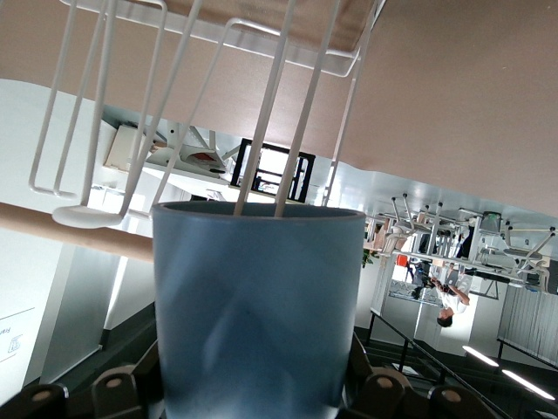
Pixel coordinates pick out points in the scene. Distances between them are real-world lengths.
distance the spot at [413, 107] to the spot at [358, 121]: 7 cm
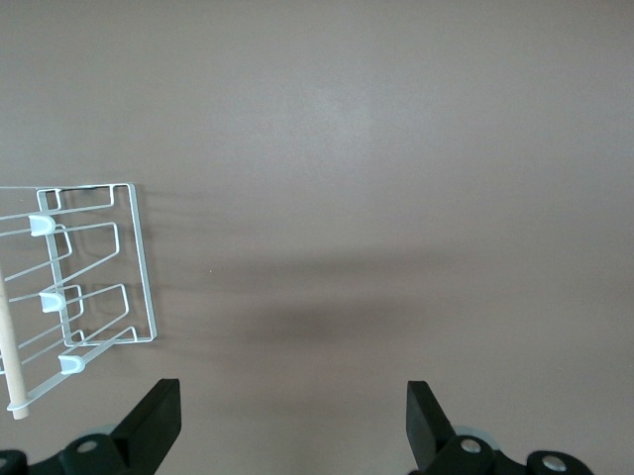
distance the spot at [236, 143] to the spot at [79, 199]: 23 cm
